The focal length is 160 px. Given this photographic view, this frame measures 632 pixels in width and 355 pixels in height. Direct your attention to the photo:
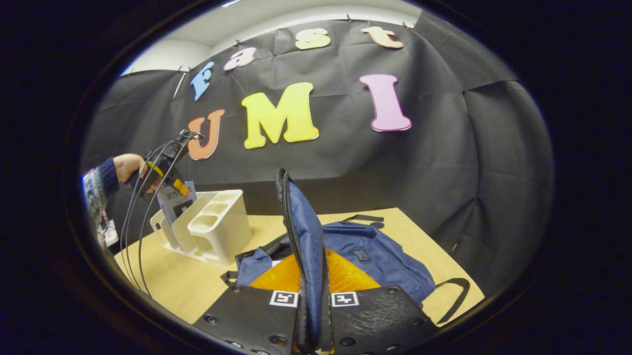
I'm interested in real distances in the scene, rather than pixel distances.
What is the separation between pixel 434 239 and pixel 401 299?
76.9 centimetres

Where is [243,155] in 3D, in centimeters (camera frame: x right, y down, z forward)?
(-32.6, -19.7, 69.0)

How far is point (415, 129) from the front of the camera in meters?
0.484

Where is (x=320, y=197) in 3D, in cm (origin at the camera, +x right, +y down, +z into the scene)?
(2.9, 2.4, 65.8)

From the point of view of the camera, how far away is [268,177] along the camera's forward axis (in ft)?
2.208

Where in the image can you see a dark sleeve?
[106, 172]

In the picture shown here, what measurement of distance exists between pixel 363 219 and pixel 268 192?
41.1cm

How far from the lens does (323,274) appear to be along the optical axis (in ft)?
0.320

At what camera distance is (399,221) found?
53.1cm

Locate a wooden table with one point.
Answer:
[173,281]

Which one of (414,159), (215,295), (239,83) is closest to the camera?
(215,295)

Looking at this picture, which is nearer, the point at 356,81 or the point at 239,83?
the point at 356,81

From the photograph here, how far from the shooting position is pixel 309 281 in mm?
88

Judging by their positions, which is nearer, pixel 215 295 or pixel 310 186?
pixel 215 295

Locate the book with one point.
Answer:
[173, 199]

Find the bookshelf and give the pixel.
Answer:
(217, 222)

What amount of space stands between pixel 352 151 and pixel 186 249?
695 millimetres

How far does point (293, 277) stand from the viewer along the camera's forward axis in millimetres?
92

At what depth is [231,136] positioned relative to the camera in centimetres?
68.2

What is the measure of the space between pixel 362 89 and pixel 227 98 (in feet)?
2.220

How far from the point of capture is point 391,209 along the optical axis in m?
0.644

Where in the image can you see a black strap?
(465,291)

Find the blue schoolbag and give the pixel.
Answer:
[375,261]
